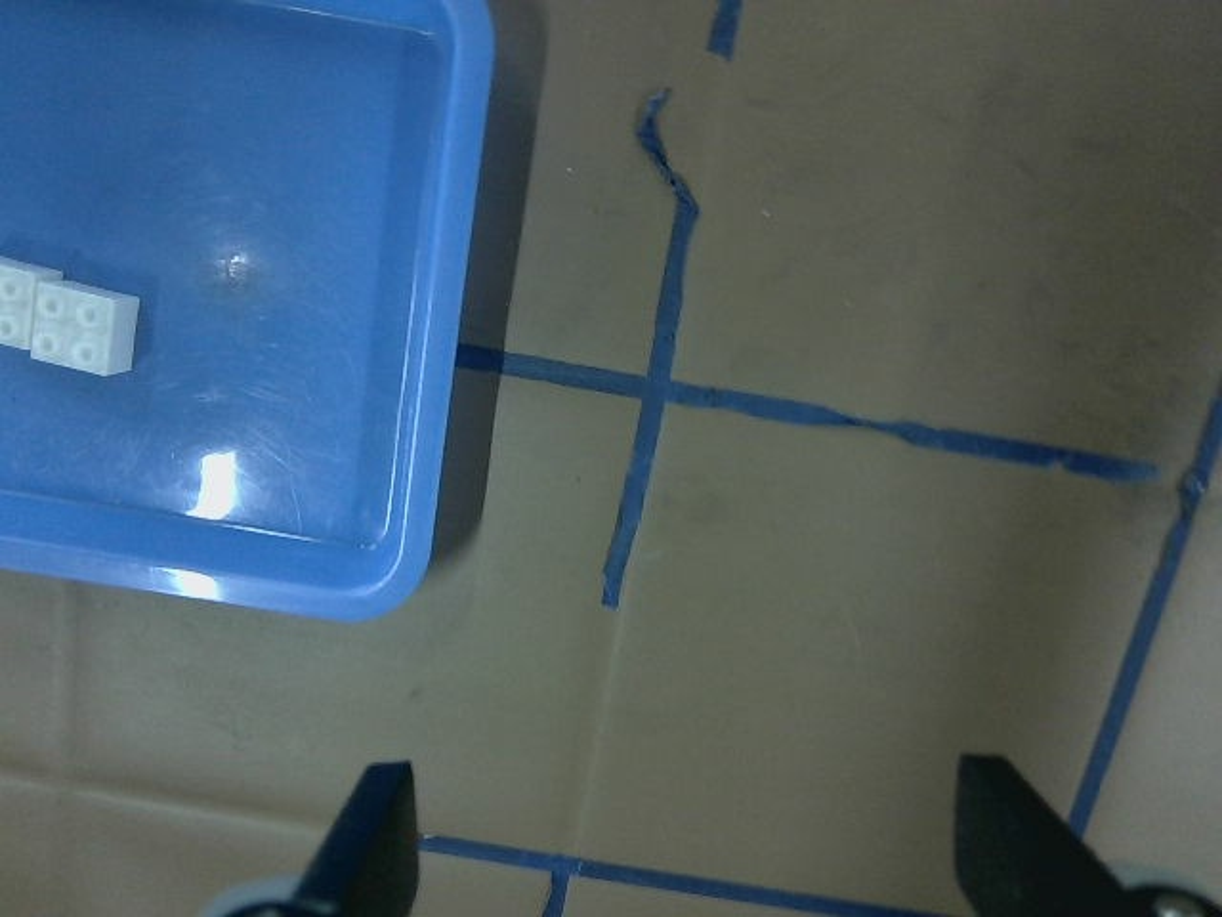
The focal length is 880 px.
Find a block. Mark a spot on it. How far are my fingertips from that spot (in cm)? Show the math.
Where the fingertips would meet: pixel (682, 784), depth ≈ 16.0 cm
Block: pixel (83, 323), depth ≈ 35.4 cm
Ahead = object depth − fingertip depth = 35.4 − 16.0 = 19.4 cm
Right of the fingertips ≈ -22.8 cm
Down from the fingertips ≈ -11.2 cm
Straight-line distance = √(ahead² + right² + down²) = √(19.4² + (-22.8)² + (-11.2)²) = 32.0 cm
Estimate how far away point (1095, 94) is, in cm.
34.7
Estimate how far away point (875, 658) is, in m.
0.403
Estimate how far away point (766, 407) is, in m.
0.378
